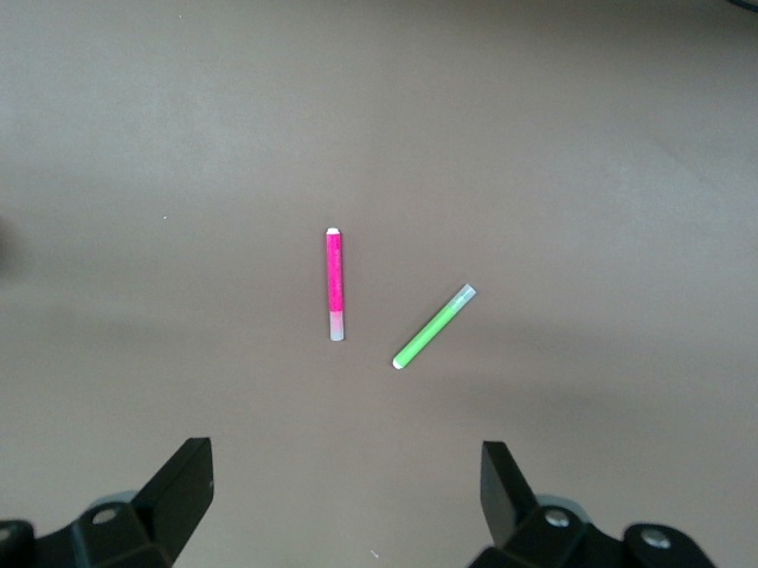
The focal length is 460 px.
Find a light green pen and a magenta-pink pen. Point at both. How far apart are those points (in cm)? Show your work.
Light green pen: pixel (445, 314), depth ≈ 54.4 cm
Magenta-pink pen: pixel (333, 233), depth ≈ 52.4 cm
Difference across the image ≈ 16.1 cm
Depth difference = 54.4 - 52.4 = 2.0 cm
Distance = √(difference across the image² + depth difference²) = √(16.1² + 2.0²) = 16.2 cm
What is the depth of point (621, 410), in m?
0.576
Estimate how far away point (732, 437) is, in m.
0.583
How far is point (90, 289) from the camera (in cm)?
54.7
